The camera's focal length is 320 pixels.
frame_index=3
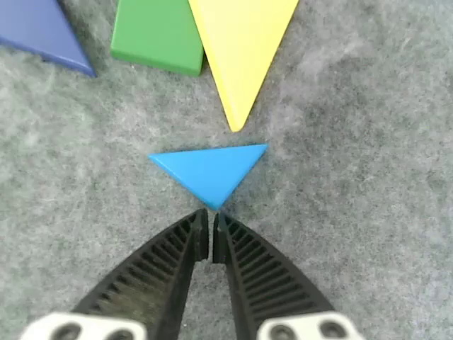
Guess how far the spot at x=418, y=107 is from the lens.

147 mm

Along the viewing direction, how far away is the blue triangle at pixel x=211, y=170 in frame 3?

125 mm

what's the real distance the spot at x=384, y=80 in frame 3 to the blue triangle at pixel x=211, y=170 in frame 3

90 mm

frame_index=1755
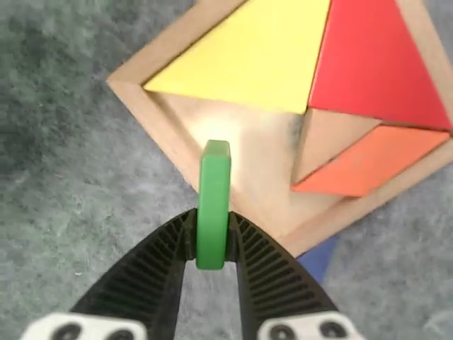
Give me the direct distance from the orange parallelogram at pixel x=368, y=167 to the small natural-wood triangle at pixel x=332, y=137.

23 mm

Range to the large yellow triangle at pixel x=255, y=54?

132 mm

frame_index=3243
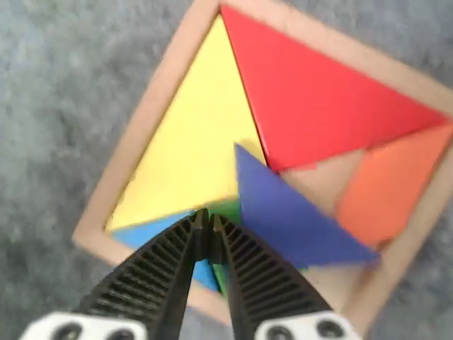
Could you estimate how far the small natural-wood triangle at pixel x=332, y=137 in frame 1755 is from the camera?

146 mm

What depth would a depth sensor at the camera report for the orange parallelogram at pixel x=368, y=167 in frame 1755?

151 mm

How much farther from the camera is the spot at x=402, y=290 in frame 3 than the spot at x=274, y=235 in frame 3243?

25 mm

